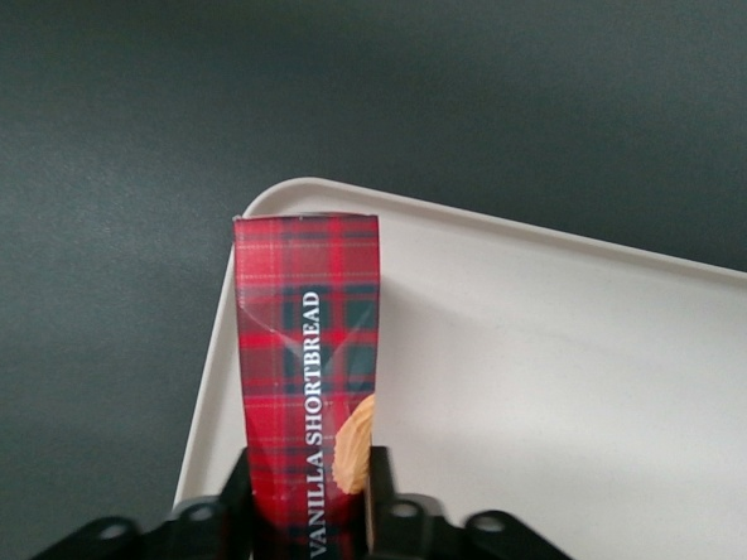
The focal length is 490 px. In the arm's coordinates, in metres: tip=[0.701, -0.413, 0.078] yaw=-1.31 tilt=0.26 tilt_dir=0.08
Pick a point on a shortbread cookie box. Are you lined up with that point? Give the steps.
Shortbread cookie box: at (309, 379)
Spot straight below the gripper: (310, 465)
Error right in the image: about 0.001 m
Error up in the image: about 0.031 m
Image right, in the arm's axes = (cos(yaw), sin(yaw)) = (cos(-1.31), sin(-1.31)) = (0.258, -0.966)
Image up, in the arm's axes = (-sin(yaw), cos(yaw)) = (0.966, 0.258)
Move = error right * image right + error up * image up = 0.001 * (0.258, -0.966) + 0.031 * (0.966, 0.258) = (0.030, 0.007) m
New position = tip + move = (0.701, -0.413) + (0.030, 0.007) = (0.731, -0.406) m
Length of the move = sqrt(0.030^2 + 0.007^2) = 0.031 m
Lined up (within 0.02 m)? 0.031 >= 0.02, so no
